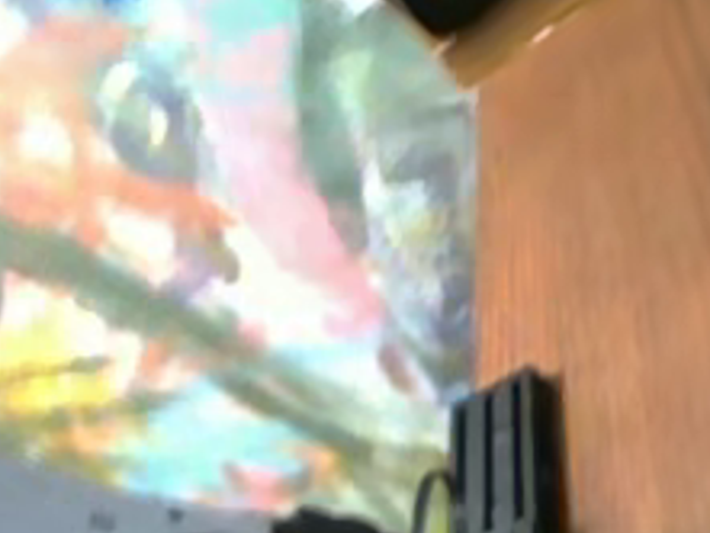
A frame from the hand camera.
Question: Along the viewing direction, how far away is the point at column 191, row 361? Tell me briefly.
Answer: Its depth is about 1182 mm.

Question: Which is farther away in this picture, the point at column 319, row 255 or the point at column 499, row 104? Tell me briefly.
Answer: I think the point at column 319, row 255.

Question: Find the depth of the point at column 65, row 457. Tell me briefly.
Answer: It's roughly 1317 mm from the lens.

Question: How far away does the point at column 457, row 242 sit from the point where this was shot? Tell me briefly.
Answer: Maybe 1028 mm.

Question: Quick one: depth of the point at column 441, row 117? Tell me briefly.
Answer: It's 924 mm away.

